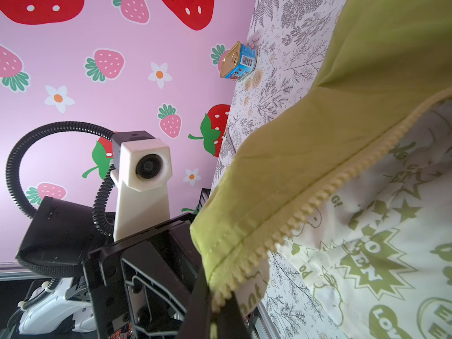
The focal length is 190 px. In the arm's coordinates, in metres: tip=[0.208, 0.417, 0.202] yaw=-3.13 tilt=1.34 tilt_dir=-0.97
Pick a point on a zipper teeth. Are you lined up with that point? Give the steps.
Zipper teeth: pixel (221, 295)
Spot straight below the gripper: (385, 271)
Error right in the picture ≈ 0.024 m (measured in the arm's xy plane; from this camera angle, the point appears left of the landing spot)
Error up in the picture ≈ -0.006 m
Picture right, in the arm's axes = (cos(yaw), sin(yaw)) = (cos(-3.13), sin(-3.13)) = (-1.000, -0.012)
Picture up, in the arm's axes = (-sin(yaw), cos(yaw)) = (0.012, -1.000)
Move = error right × picture right + error up × picture up = 0.024 × (-1.000, -0.012) + (-0.006) × (0.012, -1.000) = (-0.024, 0.006) m
New position = tip + move = (0.208, 0.417) + (-0.024, 0.006) = (0.184, 0.423) m
Distance to move = √((-0.024)² + 0.006²) = 0.025 m
Lined up (within 0.02 m)? 0.025 ≥ 0.02, so no
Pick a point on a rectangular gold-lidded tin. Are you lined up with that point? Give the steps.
Rectangular gold-lidded tin: pixel (240, 59)
Spot straight below the gripper: (385, 271)
Error right in the picture ≈ -0.133 m
Error up in the picture ≈ 0.405 m
Picture right, in the arm's axes = (cos(yaw), sin(yaw)) = (cos(-3.13), sin(-3.13)) = (-1.000, -0.012)
Picture up, in the arm's axes = (-sin(yaw), cos(yaw)) = (0.012, -1.000)
Move = error right × picture right + error up × picture up = -0.133 × (-1.000, -0.012) + 0.405 × (0.012, -1.000) = (0.138, -0.403) m
New position = tip + move = (0.208, 0.417) + (0.138, -0.403) = (0.346, 0.014) m
Distance to move = √(0.138² + (-0.403)²) = 0.426 m
Lined up (within 0.02 m)? 0.426 ≥ 0.02, so no
